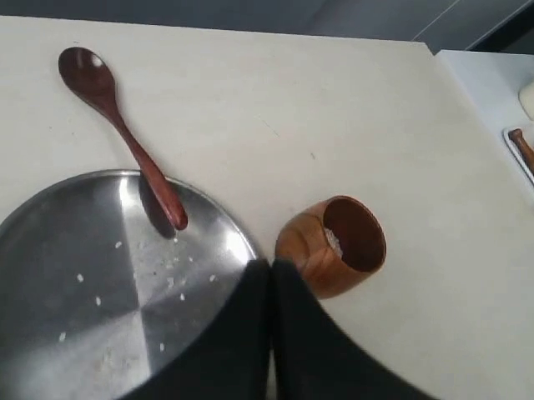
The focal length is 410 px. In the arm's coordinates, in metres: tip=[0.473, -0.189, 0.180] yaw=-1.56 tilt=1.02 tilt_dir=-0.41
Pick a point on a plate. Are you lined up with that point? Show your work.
Plate: pixel (108, 295)
Going straight down, the gripper lands at: (98, 363)
Error right in the image: about -0.002 m
Error up in the image: about 0.042 m
Image right, in the arm's axes = (cos(yaw), sin(yaw)) = (cos(-1.56), sin(-1.56)) = (0.011, -1.000)
Image up, in the arm's axes = (-sin(yaw), cos(yaw)) = (1.000, 0.011)
Move = error right * image right + error up * image up = -0.002 * (0.011, -1.000) + 0.042 * (1.000, 0.011) = (0.042, 0.002) m
Goal = tip + move = (0.473, -0.189) + (0.042, 0.002) = (0.515, -0.187) m
Distance to move = sqrt(0.042^2 + 0.002^2) = 0.042 m
Lined up (within 0.02 m)? 0.042 >= 0.02, so no
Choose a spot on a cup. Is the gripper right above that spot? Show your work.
Cup: pixel (338, 224)
Going straight down, the gripper lands at: (98, 363)
Error right in the image: about 0.171 m
Error up in the image: about 0.120 m
Image right, in the arm's axes = (cos(yaw), sin(yaw)) = (cos(-1.56), sin(-1.56)) = (0.011, -1.000)
Image up, in the arm's axes = (-sin(yaw), cos(yaw)) = (1.000, 0.011)
Move = error right * image right + error up * image up = 0.171 * (0.011, -1.000) + 0.120 * (1.000, 0.011) = (0.122, -0.170) m
Goal = tip + move = (0.473, -0.189) + (0.122, -0.170) = (0.595, -0.359) m
Distance to move = sqrt(0.122^2 + (-0.170)^2) = 0.209 m
Lined up (within 0.02 m)? 0.209 >= 0.02, so no
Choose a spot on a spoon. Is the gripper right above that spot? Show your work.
Spoon: pixel (86, 75)
Going straight down, the gripper lands at: (98, 363)
Error right in the image: about -0.053 m
Error up in the image: about 0.213 m
Image right, in the arm's axes = (cos(yaw), sin(yaw)) = (cos(-1.56), sin(-1.56)) = (0.011, -1.000)
Image up, in the arm's axes = (-sin(yaw), cos(yaw)) = (1.000, 0.011)
Move = error right * image right + error up * image up = -0.053 * (0.011, -1.000) + 0.213 * (1.000, 0.011) = (0.212, 0.055) m
Goal = tip + move = (0.473, -0.189) + (0.212, 0.055) = (0.685, -0.134) m
Distance to move = sqrt(0.212^2 + 0.055^2) = 0.219 m
Lined up (within 0.02 m)? 0.219 >= 0.02, so no
